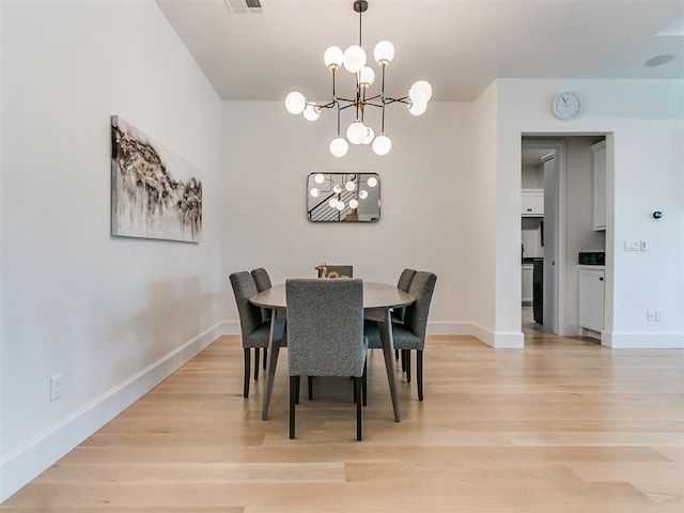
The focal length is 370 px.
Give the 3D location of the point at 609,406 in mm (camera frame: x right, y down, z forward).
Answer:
(1748, 980, 2432)

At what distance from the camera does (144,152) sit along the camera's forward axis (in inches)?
102

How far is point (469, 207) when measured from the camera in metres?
4.58

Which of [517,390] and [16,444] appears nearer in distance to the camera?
[16,444]

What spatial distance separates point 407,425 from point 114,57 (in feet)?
9.22

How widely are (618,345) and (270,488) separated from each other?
158 inches

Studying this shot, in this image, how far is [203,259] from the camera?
3.95 m

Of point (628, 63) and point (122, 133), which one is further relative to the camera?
point (628, 63)

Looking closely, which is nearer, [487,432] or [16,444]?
[16,444]

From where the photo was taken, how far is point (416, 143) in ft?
15.1

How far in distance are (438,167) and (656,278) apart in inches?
103

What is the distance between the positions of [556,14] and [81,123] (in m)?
3.36

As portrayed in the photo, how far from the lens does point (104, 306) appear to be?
2.15m

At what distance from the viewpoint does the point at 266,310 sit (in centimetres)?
303

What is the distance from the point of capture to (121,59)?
7.65 ft

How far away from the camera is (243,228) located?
4602 millimetres

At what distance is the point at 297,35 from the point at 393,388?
2.86 metres

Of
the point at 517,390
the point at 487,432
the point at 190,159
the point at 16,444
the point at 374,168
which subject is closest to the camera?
the point at 16,444

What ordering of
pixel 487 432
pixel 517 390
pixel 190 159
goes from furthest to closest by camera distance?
pixel 190 159
pixel 517 390
pixel 487 432

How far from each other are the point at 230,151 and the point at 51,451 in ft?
11.8

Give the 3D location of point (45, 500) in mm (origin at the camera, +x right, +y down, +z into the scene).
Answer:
(-1184, 975, 1487)

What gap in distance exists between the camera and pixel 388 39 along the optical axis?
10.4 feet

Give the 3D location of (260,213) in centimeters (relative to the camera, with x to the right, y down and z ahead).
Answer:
(-101, -53, 460)
